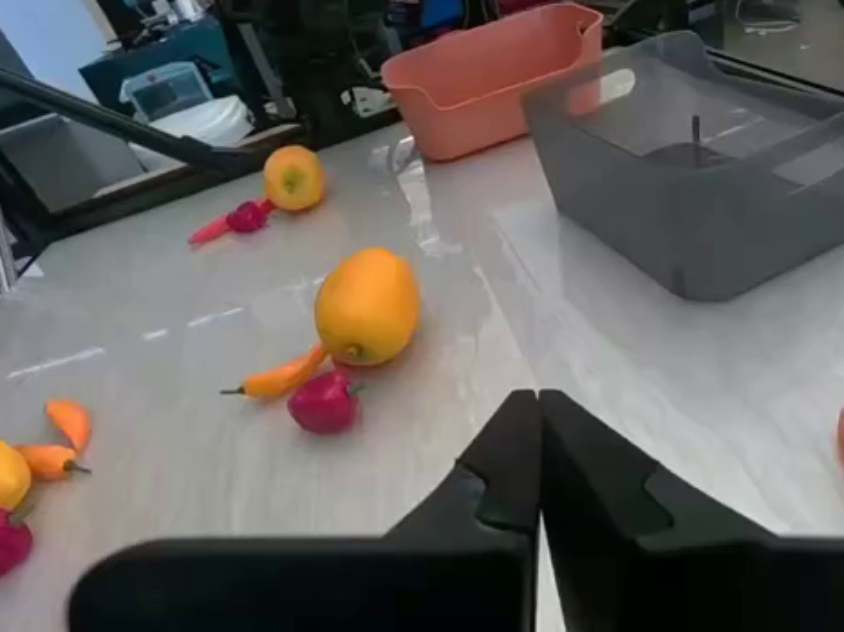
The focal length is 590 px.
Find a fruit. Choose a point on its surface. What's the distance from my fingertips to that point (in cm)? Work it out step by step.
Where the fingertips would meet: pixel (540, 410), depth: about 10.9 cm
Fruit: pixel (367, 297), depth: about 30.9 cm
Forward = object depth - fingertip depth = 30.9 - 10.9 = 20.0 cm
Right of the fingertips: about -7.1 cm
Down from the fingertips: about -2.5 cm
Total distance = sqrt(forward^2 + right^2 + down^2) = sqrt(20.0^2 + (-7.1)^2 + (-2.5)^2) = 21.4 cm
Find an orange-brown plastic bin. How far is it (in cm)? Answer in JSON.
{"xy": [459, 80], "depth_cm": 62.9}
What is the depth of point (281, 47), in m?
0.620
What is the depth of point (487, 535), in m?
0.057
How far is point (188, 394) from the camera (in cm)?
36.4
